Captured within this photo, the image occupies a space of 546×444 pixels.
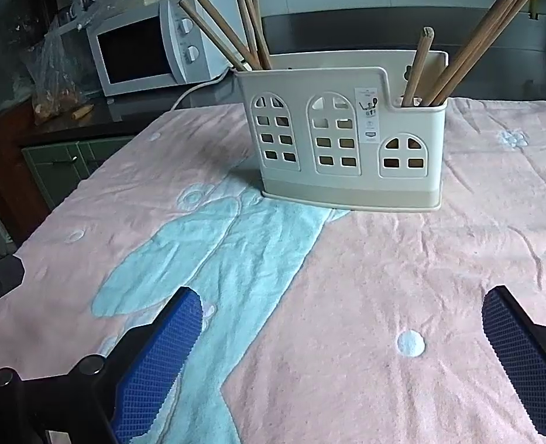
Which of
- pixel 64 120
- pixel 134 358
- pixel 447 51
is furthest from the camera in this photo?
pixel 64 120

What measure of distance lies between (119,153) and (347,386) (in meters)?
0.555

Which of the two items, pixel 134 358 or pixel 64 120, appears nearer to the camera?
pixel 134 358

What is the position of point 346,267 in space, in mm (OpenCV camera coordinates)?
(61, 38, 295)

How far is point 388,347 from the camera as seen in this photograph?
0.229 meters

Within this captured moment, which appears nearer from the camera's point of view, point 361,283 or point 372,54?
point 361,283

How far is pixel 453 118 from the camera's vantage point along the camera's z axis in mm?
460

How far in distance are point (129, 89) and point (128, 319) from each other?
0.884m

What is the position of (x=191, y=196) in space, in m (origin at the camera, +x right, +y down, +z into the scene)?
(-0.101, -0.030, 0.436)

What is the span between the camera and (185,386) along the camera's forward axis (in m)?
0.241

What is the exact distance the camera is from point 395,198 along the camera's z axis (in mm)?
328

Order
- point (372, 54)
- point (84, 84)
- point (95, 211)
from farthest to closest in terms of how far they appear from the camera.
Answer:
point (84, 84), point (95, 211), point (372, 54)

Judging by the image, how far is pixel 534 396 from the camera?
0.209 feet

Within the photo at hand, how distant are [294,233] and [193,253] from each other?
10.1 cm

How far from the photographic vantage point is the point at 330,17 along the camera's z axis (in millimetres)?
971

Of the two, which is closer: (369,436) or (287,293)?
(369,436)

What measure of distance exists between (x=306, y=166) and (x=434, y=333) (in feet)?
0.646

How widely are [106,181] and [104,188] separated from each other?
17 millimetres

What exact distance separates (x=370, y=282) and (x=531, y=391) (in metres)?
0.212

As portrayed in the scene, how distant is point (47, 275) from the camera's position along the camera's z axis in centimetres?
36.9

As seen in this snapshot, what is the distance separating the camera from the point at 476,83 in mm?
607

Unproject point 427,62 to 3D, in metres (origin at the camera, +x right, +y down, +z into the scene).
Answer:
(0.139, -0.146, 0.287)

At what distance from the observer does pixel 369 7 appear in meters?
0.923
